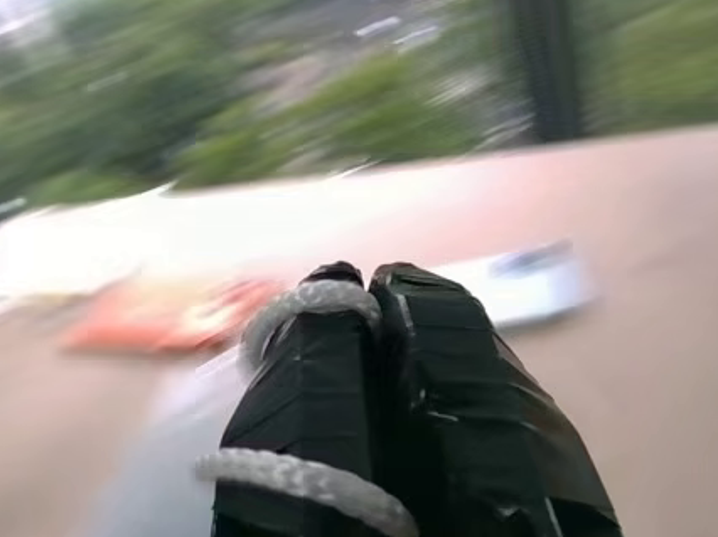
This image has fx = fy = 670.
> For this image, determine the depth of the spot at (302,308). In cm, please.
8.1 centimeters
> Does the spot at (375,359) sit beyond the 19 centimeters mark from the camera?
no
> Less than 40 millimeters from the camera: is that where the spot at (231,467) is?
no
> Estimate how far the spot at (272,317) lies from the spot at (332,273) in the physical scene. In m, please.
0.010 meters
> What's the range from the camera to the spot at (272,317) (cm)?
8.4 centimeters
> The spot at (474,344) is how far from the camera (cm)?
7.4 centimeters
